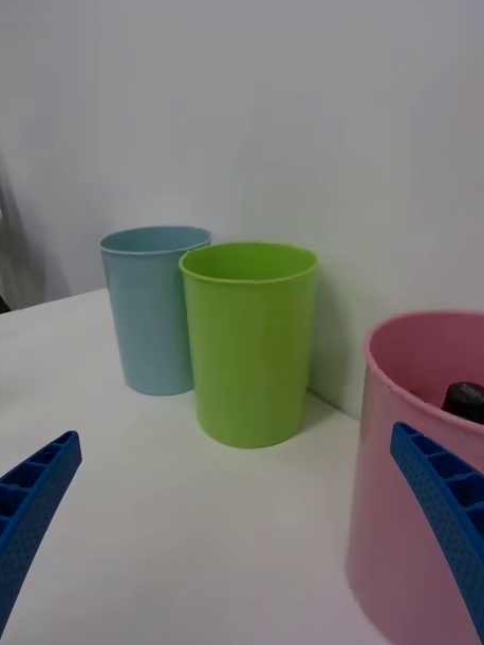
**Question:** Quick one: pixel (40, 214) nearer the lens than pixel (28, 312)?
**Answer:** no

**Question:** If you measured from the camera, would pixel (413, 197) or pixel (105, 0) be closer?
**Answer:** pixel (413, 197)

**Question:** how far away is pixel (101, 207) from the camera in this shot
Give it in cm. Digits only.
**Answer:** 103.5

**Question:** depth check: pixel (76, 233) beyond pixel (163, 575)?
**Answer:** yes

